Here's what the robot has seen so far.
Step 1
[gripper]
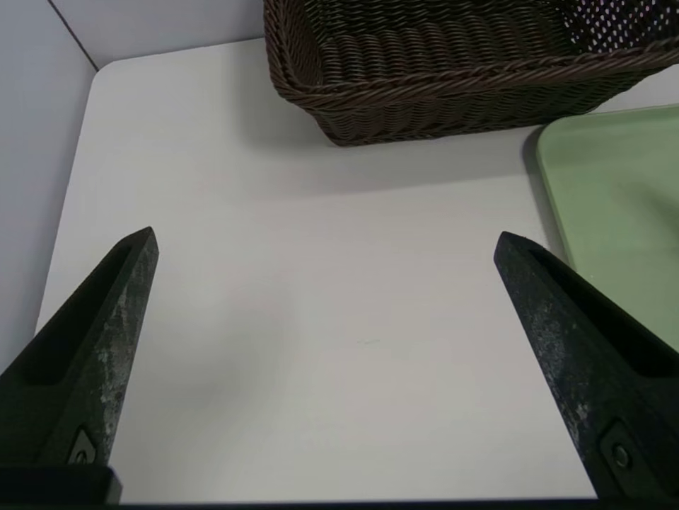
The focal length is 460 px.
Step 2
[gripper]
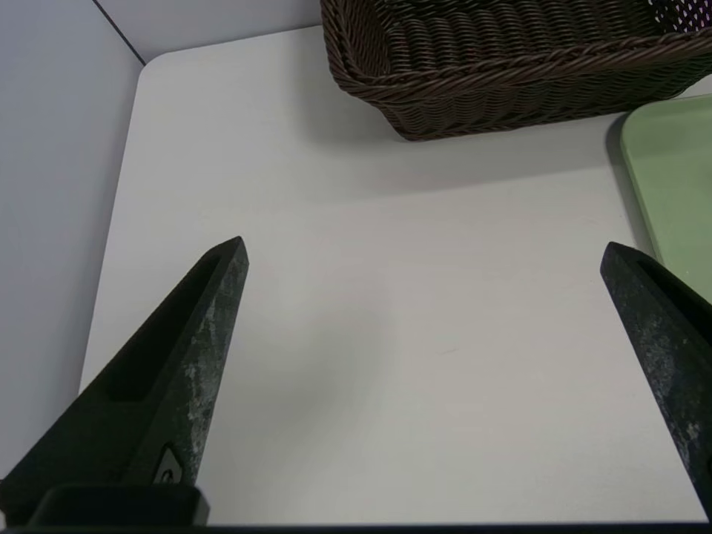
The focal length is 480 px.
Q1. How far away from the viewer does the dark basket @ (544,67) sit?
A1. 0.282 m

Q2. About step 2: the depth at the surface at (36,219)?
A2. 0.373 m

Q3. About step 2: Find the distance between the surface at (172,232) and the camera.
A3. 0.414 m

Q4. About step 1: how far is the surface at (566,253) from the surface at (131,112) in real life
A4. 0.428 m

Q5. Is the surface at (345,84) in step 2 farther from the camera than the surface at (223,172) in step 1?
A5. no

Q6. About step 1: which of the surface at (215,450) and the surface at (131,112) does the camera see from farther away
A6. the surface at (131,112)

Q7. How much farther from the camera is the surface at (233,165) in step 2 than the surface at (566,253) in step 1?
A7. 0.079 m

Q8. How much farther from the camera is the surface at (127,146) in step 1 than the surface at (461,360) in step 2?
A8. 0.122 m

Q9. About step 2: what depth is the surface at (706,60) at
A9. 0.290 m

